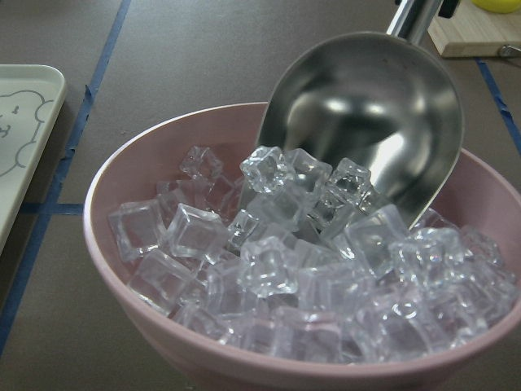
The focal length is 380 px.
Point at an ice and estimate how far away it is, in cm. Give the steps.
Position in the image: (136, 223)
Opposite edges: (116, 236), (162, 221)
Size in the image = √((162 − 116)² + (236 − 221)²) = 48 px
Physical size ≈ 2.3 cm
Depth = focal length × physical size ÷ size in the image = 380 × 2.3 ÷ 48 = 18.2 cm
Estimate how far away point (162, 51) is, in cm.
40.1
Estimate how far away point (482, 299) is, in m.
0.147
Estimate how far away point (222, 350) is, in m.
0.122
